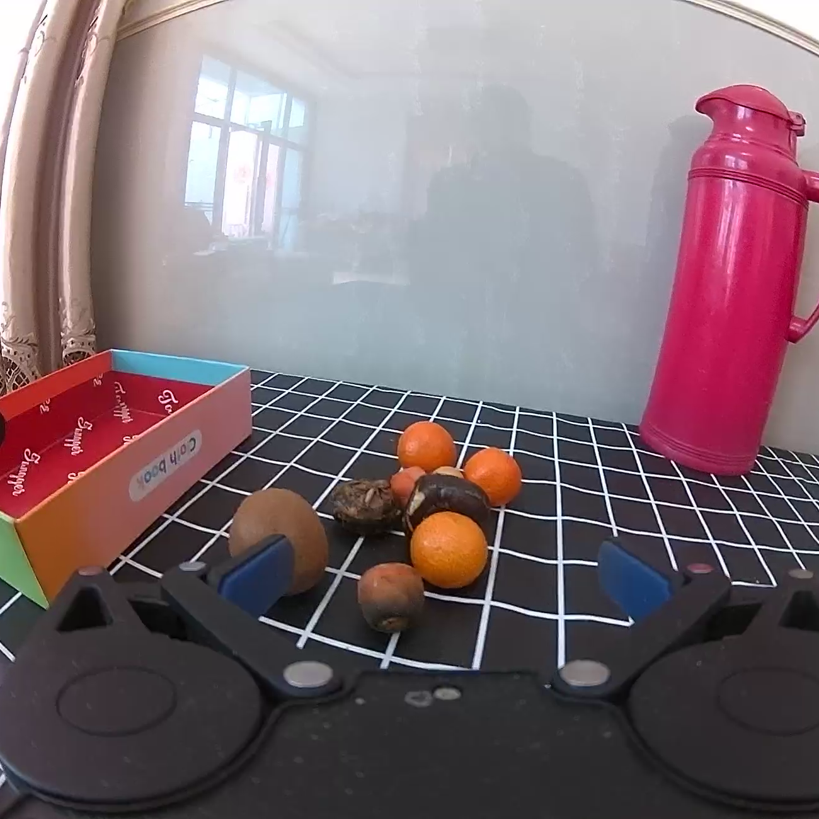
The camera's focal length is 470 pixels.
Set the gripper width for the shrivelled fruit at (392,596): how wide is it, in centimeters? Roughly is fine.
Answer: About 3 cm.
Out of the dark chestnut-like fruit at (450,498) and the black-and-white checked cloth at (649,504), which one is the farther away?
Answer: Looks like the black-and-white checked cloth.
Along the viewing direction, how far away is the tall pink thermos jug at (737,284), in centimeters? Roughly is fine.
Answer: Approximately 35 cm.
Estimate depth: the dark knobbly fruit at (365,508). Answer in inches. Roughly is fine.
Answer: 10 in from the camera.
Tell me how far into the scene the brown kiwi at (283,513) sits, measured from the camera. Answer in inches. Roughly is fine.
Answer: 8 in from the camera.
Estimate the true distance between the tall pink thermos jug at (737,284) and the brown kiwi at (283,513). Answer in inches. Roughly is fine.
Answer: I'd say 16 in.
